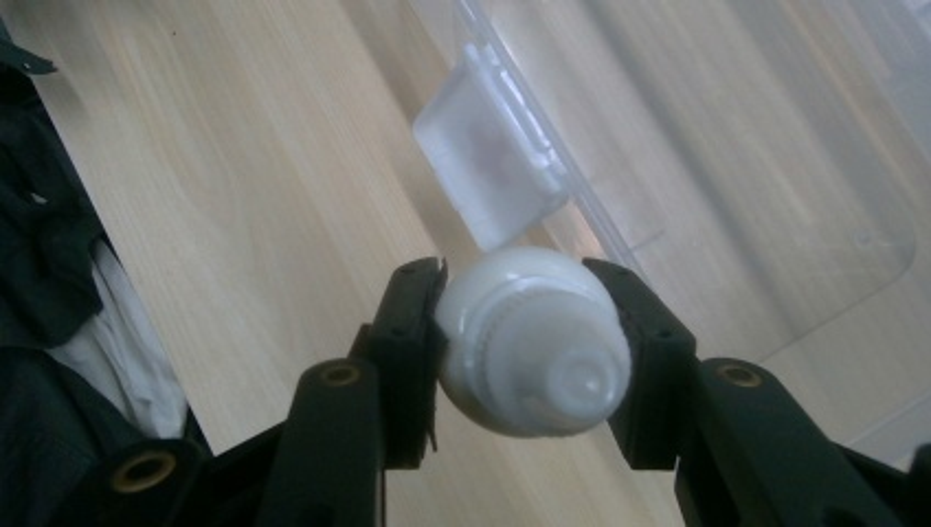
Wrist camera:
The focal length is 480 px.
Looking at the white dropper bottle, how wide is it, in inches?
1.1 inches

What distance is the white dropper bottle from the camera at, in inches?
2.7 inches

